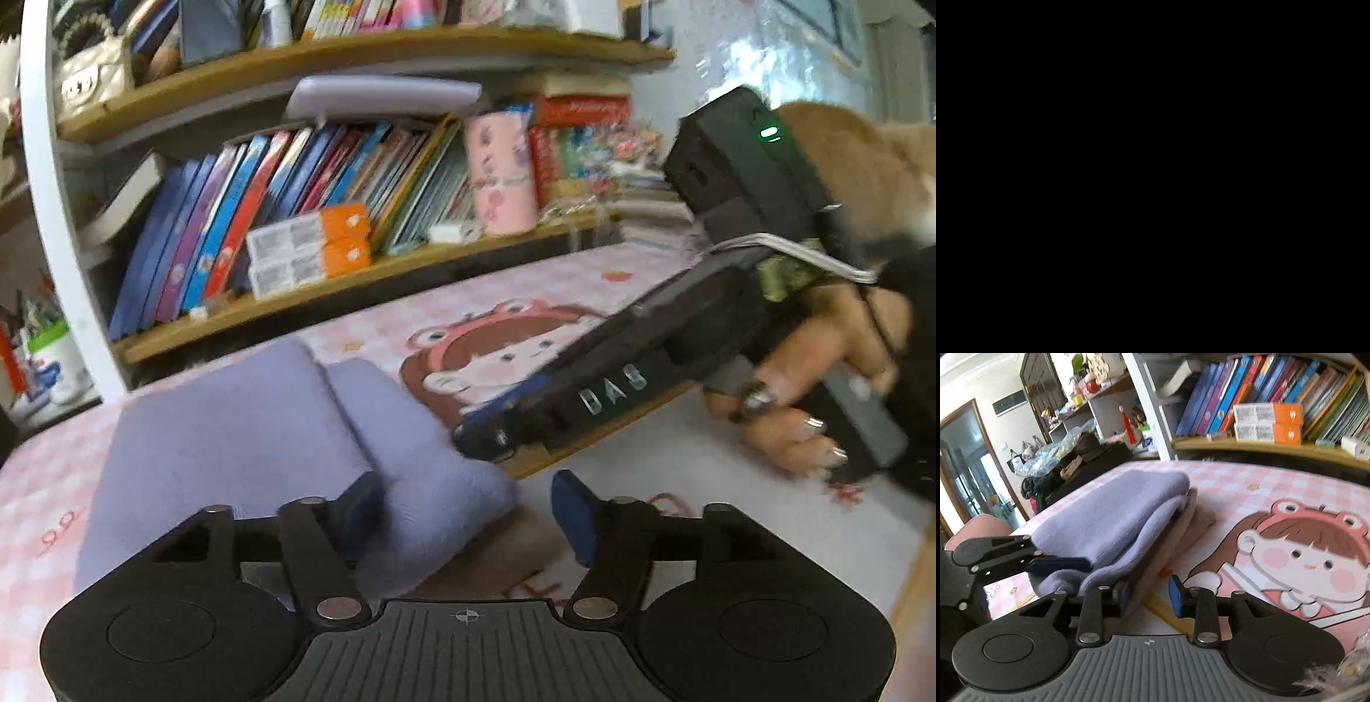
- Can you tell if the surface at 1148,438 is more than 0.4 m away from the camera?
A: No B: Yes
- B
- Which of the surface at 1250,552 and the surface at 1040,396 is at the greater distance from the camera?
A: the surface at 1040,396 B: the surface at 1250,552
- A
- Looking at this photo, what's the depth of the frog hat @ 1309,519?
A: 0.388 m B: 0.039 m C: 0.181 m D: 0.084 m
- C
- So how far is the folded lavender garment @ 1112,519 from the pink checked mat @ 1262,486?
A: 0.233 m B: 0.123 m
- A
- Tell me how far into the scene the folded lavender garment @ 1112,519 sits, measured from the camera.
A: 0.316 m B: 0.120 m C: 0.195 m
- C
